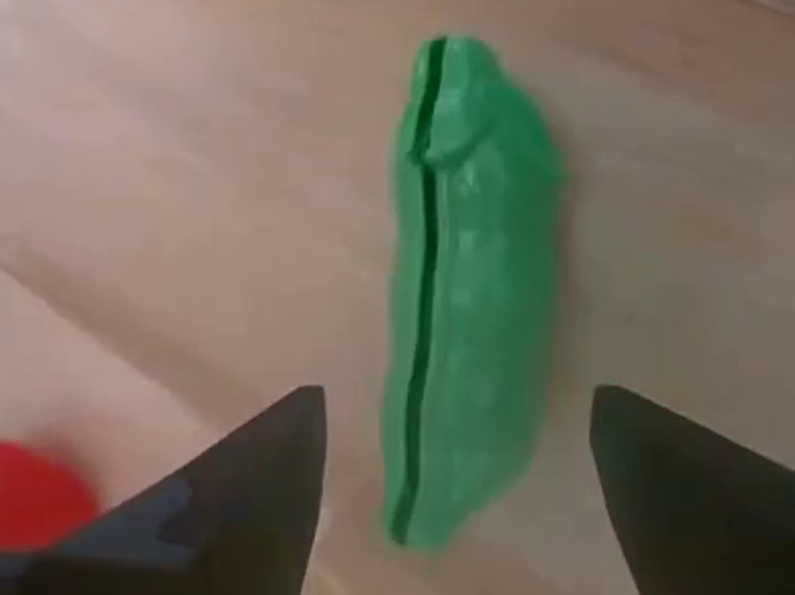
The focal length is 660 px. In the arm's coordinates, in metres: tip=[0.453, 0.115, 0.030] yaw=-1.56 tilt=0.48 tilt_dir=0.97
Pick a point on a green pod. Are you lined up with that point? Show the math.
Green pod: pixel (463, 291)
Going straight down, the gripper lands at: (498, 383)
Offset right in the picture ≈ -0.006 m
Offset up in the picture ≈ 0.017 m
Picture right, in the arm's axes = (cos(yaw), sin(yaw)) = (cos(-1.56), sin(-1.56)) = (0.011, -1.000)
Picture up, in the arm's axes = (-sin(yaw), cos(yaw)) = (1.000, 0.011)
Move = offset right × picture right + offset up × picture up = -0.006 × (0.011, -1.000) + 0.017 × (1.000, 0.011) = (0.017, 0.006) m
New position = tip + move = (0.453, 0.115) + (0.017, 0.006) = (0.470, 0.121) m
Length of the move = √(0.017² + 0.006²) = 0.018 m
Lined up (within 0.02 m)? 0.018 < 0.02, so yes
